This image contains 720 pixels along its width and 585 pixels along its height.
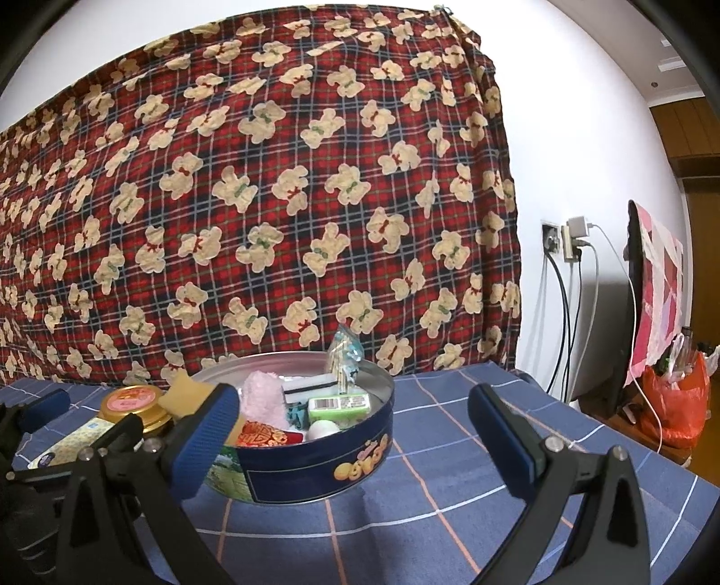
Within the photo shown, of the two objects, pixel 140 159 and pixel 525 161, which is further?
pixel 525 161

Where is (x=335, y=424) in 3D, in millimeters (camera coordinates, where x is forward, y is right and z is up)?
(283, -18, -127)

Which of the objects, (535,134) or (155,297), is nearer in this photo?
(155,297)

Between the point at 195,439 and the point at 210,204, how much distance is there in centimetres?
39.7

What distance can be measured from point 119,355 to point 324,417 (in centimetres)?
39.9

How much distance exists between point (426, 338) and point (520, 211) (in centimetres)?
36.8

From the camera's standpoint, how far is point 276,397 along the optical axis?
30.8cm

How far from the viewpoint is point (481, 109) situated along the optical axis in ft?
1.36

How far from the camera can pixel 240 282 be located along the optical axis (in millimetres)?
403

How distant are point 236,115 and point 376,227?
12.00 inches

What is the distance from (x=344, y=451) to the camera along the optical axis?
0.684 ft

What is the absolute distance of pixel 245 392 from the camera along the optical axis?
0.931 ft

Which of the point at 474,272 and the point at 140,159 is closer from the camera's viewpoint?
the point at 140,159

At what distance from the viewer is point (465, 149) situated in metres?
0.45

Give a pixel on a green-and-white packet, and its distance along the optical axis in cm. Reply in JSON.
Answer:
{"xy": [339, 403], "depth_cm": 29.3}

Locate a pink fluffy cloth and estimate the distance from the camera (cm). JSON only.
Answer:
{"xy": [260, 398], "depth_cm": 29.0}

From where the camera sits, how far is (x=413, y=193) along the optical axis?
42.4 centimetres

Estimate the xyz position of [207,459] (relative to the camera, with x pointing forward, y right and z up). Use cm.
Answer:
(7.6, -5.1, -5.3)

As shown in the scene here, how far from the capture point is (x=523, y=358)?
554 millimetres
